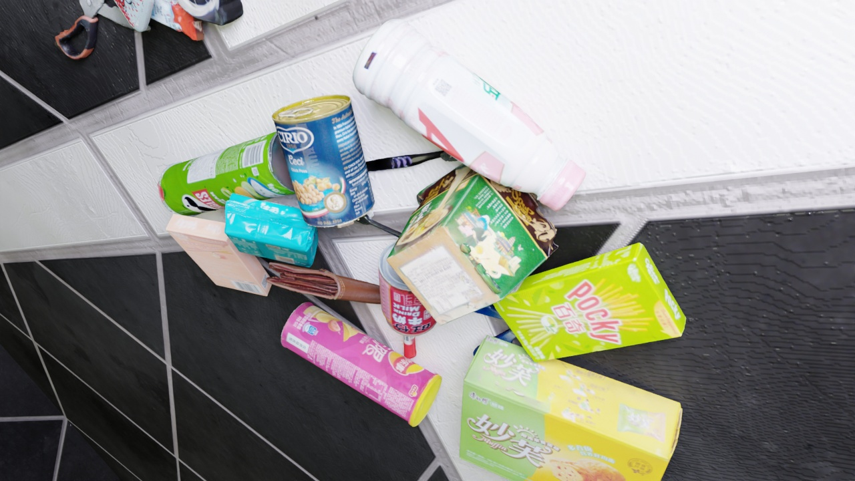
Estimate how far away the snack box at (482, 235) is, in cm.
54.2
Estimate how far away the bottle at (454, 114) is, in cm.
49.0
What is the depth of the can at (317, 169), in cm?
59.4
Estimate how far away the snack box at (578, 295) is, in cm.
56.3
